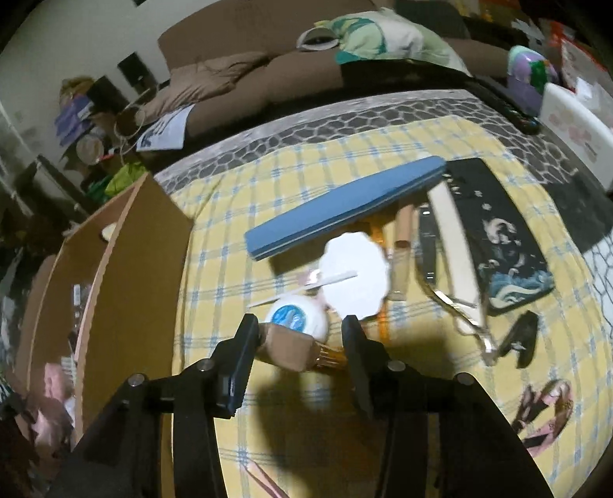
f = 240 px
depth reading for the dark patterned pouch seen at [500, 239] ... 14.3 cm
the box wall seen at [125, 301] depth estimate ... 13.7 cm
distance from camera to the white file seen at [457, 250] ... 14.8 cm
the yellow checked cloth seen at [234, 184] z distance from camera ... 28.5 cm
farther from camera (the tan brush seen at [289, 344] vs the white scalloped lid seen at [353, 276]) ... The white scalloped lid
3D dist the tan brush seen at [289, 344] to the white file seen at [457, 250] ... 13.0 cm
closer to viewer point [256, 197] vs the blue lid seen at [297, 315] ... The blue lid seen at [297, 315]
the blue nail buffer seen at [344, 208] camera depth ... 15.9 cm
